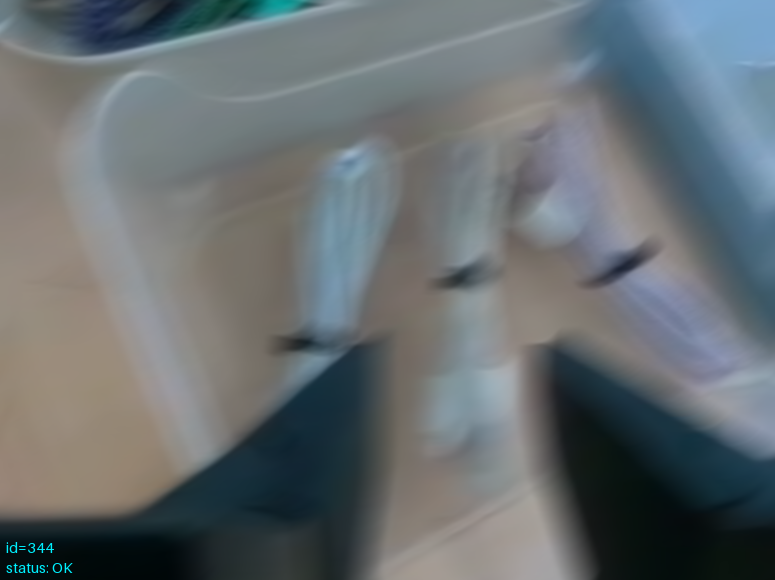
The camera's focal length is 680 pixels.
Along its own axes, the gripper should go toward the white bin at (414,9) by 1 cm to the left and 5 cm up.
